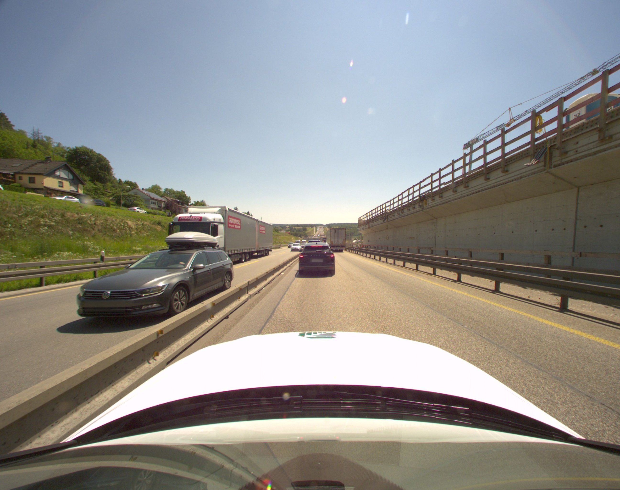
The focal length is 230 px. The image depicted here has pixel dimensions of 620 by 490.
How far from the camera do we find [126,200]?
71.0 metres

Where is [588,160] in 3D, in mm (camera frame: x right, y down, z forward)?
(8590, -2566, 7268)

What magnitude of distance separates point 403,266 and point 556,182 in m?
8.17

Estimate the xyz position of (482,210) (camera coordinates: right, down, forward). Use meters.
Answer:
(9.74, -1.91, 13.42)

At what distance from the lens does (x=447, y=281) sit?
9228mm

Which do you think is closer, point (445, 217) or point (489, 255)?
point (489, 255)

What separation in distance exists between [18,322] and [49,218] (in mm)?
27832

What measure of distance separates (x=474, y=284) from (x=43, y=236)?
32.1 meters

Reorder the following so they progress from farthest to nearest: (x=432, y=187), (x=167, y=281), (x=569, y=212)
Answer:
(x=432, y=187), (x=569, y=212), (x=167, y=281)

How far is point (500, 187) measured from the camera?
422 inches

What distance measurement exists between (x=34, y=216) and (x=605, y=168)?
37929mm

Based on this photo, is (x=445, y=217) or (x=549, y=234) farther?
(x=445, y=217)

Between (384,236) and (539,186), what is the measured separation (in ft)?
77.7

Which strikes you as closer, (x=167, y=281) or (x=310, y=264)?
(x=167, y=281)

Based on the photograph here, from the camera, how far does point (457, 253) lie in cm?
1569

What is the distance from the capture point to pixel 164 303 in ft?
17.0

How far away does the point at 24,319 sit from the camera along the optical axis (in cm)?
486

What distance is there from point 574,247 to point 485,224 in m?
4.76

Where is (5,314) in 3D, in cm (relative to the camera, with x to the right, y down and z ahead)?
(-691, 157, 519)

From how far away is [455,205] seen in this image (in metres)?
14.7

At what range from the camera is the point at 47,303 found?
20.2ft

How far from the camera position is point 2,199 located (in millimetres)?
21431

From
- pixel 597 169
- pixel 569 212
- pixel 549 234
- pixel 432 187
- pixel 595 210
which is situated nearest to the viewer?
pixel 597 169
